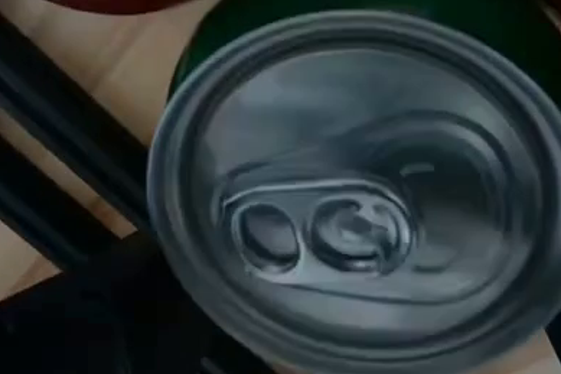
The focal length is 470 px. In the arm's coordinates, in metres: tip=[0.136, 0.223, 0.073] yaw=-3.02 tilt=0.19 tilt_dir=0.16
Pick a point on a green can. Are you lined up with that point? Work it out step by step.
Green can: at (369, 179)
Going straight down, the gripper lands at: (365, 207)
Error right in the picture ≈ 0.005 m
Error up in the picture ≈ 0.029 m
Picture right, in the arm's axes = (cos(yaw), sin(yaw)) = (cos(-3.02), sin(-3.02)) = (-0.993, -0.121)
Picture up, in the arm's axes = (-sin(yaw), cos(yaw)) = (0.121, -0.993)
Move = error right × picture right + error up × picture up = 0.005 × (-0.993, -0.121) + 0.029 × (0.121, -0.993) = (-0.001, -0.029) m
Target = tip + move = (0.136, 0.223) + (-0.001, -0.029) = (0.135, 0.194) m
Distance to move = √((-0.001)² + (-0.029)²) = 0.029 m
Lined up (within 0.02 m)? 0.029 ≥ 0.02, so no
